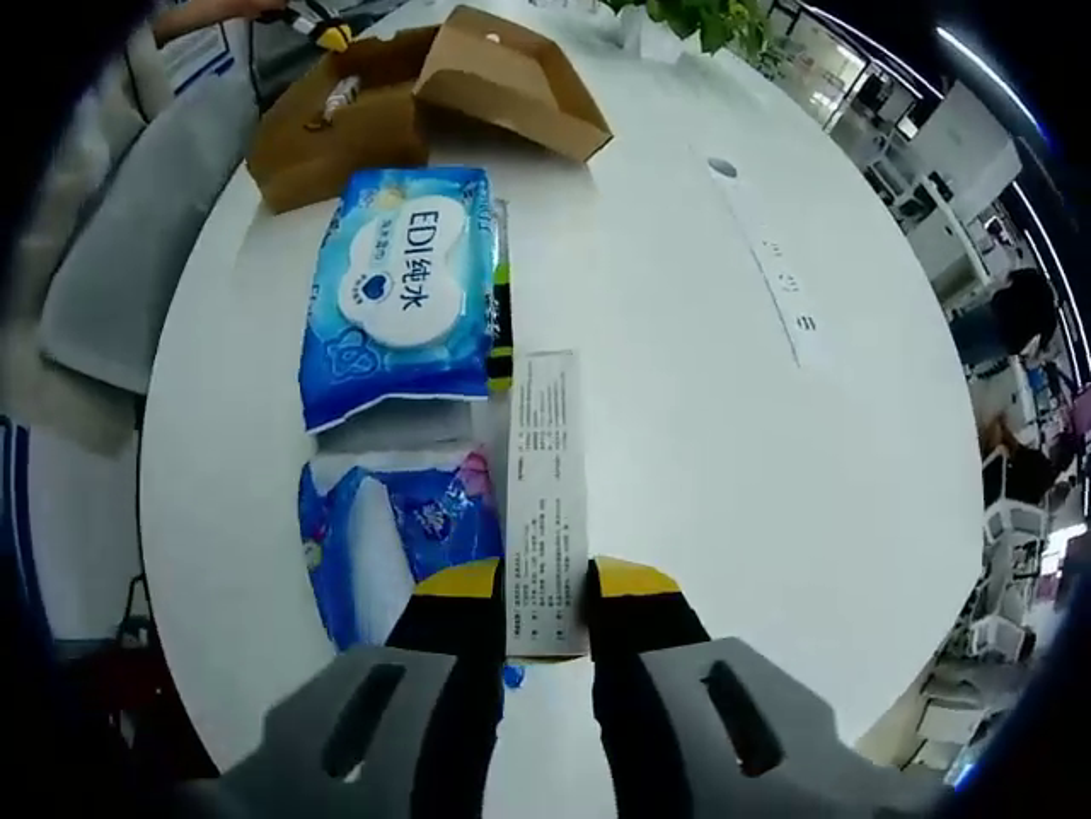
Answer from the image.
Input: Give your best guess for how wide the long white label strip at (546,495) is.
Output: 0.026 m
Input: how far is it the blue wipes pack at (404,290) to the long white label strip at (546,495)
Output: 0.131 m
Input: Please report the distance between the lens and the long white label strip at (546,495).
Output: 0.117 m
